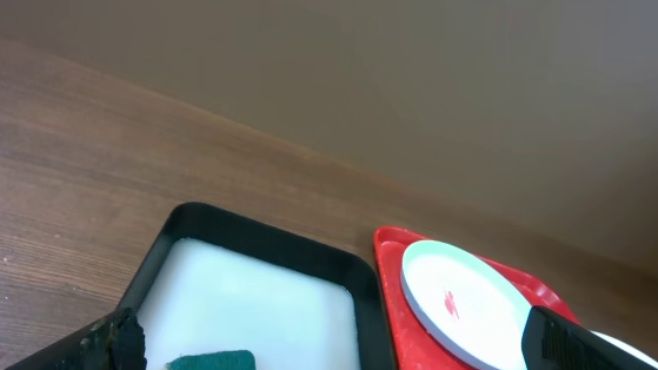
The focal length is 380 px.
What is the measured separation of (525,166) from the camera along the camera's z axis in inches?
26.91

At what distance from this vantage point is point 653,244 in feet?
2.669

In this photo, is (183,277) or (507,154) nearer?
(183,277)

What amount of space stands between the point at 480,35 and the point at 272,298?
18.92 inches

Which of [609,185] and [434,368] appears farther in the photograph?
[609,185]

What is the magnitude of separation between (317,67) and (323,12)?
2.95 inches

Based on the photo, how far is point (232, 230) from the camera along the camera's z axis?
33.0 cm

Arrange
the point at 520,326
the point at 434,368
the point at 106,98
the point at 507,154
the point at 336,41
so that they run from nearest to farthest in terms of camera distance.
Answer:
the point at 434,368
the point at 520,326
the point at 106,98
the point at 336,41
the point at 507,154

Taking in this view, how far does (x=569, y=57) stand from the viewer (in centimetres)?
58.9

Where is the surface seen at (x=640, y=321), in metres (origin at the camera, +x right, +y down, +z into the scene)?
(0.522, 0.227, 0.621)

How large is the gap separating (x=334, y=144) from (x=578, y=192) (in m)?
0.488

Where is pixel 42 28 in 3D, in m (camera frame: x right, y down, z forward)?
(-0.375, -0.205, 0.506)

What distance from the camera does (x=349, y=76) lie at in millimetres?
573

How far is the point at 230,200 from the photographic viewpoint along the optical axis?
417mm

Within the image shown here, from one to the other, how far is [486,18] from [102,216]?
1.786ft

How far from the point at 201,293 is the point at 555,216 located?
712 mm

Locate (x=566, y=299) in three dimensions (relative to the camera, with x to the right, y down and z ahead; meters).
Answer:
(0.362, 0.175, 0.568)

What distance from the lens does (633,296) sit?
0.701m

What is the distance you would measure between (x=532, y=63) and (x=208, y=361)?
607mm

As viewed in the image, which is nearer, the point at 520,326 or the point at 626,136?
the point at 520,326

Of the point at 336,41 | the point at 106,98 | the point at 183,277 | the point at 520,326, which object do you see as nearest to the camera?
the point at 183,277

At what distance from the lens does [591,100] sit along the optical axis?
63.0 cm

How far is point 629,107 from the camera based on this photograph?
2.107 ft
